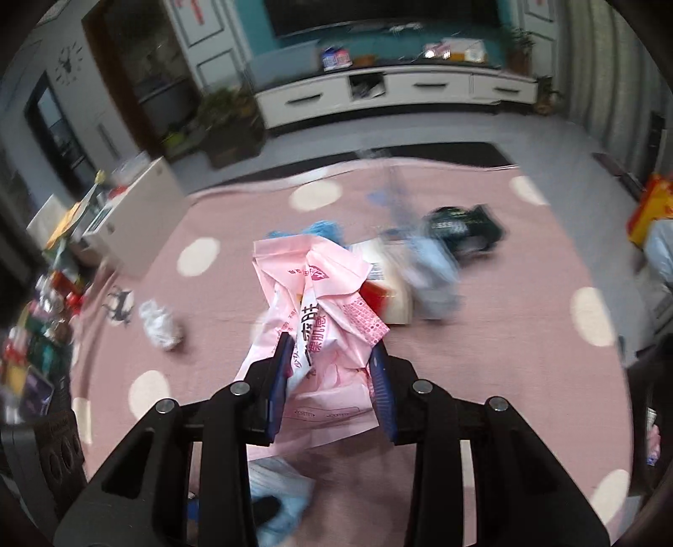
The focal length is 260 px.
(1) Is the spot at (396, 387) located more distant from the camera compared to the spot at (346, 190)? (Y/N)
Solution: N
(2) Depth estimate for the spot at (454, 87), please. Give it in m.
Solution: Approx. 1.250m
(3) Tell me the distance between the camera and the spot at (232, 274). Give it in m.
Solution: Approx. 0.294m
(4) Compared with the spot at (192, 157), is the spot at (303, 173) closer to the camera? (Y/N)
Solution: Y
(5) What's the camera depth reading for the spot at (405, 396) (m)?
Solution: Approx. 0.073m
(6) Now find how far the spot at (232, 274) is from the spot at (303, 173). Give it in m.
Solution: Approx. 0.207m
